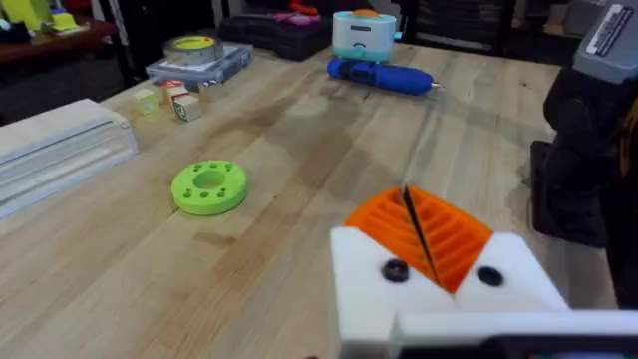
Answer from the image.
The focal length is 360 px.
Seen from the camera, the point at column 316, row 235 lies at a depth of 39 cm.
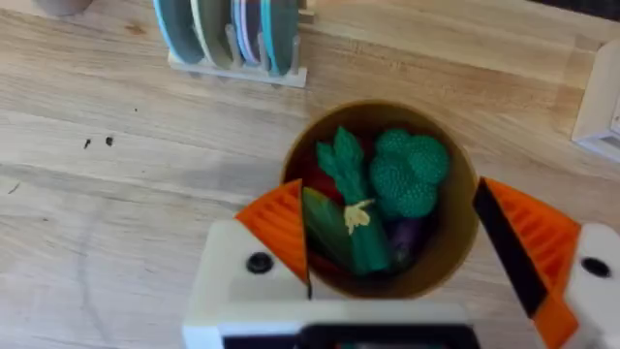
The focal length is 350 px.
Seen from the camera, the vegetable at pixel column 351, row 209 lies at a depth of 24 cm.
